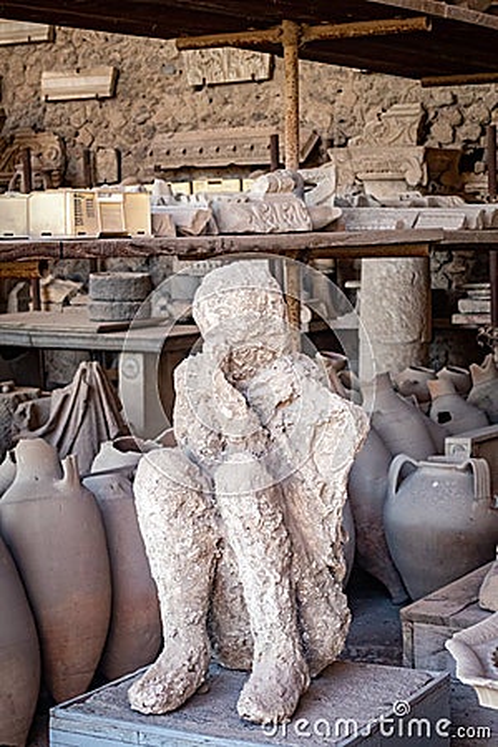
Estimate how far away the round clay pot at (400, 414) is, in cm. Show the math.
Edges: (376, 374), (430, 455)
Actual size ≈ 32.4 cm
Apparent size = √((430 - 376)² + (455 - 374)²) = 97 px
Focal length ≈ 1400 px
Depth = focal length × actual size / apparent size = 1400 × 32.4 / 97 = 467.6 cm
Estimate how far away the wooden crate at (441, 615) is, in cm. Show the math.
Edges: (493, 562), (405, 665)
Actual size ≈ 33.3 cm
Apparent size = √((493 - 405)² + (665 - 562)²) = 135 px
Depth = focal length × actual size / apparent size = 1400 × 33.3 / 135 = 345.3 cm
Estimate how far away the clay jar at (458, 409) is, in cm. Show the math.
Edges: (428, 380), (480, 428)
Actual size ≈ 25.2 cm
Apparent size = √((480 - 428)² + (428 - 380)²) = 71 px
Depth = focal length × actual size / apparent size = 1400 × 25.2 / 71 = 496.9 cm
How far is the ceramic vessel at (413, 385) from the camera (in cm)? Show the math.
Edges: (391, 375), (435, 375)
Actual size ≈ 17.3 cm
Apparent size = 435 - 391 = 44 px
Depth = focal length × actual size / apparent size = 1400 × 17.3 / 44 = 550.5 cm
